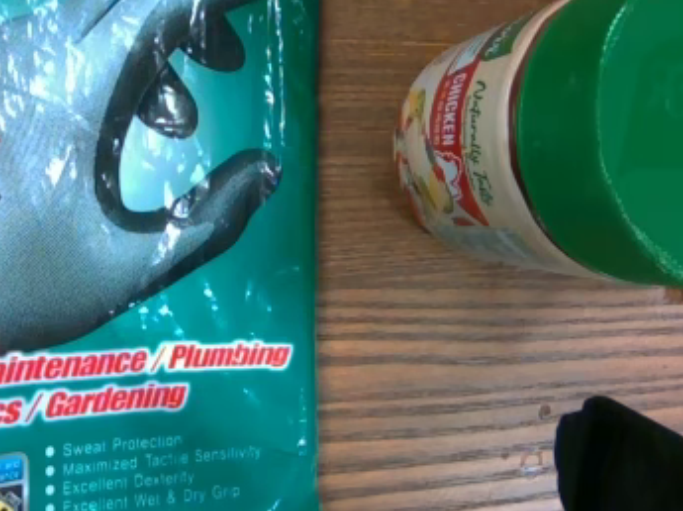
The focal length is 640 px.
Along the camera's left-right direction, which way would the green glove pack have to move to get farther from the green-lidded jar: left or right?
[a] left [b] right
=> a
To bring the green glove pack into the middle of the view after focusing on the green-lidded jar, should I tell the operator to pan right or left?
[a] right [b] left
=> b
